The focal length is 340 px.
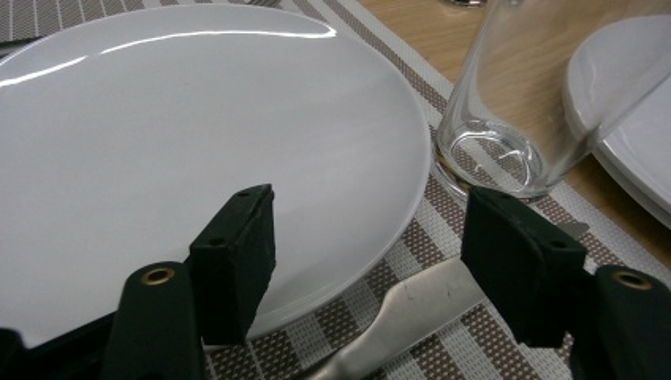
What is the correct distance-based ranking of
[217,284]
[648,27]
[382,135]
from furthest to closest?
[382,135], [648,27], [217,284]

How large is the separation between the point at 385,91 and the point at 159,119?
0.11m

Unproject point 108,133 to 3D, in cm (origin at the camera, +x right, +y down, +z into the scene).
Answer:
(-10.4, -2.6, 15.6)

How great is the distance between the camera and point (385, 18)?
0.26m

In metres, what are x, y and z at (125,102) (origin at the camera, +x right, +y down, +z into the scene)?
(-0.104, -0.044, 0.169)

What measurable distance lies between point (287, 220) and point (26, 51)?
155 millimetres

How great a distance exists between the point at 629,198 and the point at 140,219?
223 millimetres

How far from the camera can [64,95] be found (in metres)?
0.16

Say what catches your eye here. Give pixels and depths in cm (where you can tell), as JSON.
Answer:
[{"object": "white plate", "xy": [197, 143], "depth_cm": 15.8}, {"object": "table knife", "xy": [401, 312], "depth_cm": 11.8}, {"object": "empty glass", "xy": [507, 102]}]

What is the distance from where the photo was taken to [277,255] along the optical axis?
0.417 ft

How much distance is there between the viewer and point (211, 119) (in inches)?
6.61

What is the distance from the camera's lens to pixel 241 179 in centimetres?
14.8

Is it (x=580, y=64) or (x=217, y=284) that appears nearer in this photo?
(x=217, y=284)

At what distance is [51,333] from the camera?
0.09m

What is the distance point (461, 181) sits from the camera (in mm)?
157

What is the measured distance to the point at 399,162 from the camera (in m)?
0.15

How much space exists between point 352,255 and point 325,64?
123 mm

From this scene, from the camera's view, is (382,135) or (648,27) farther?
(382,135)
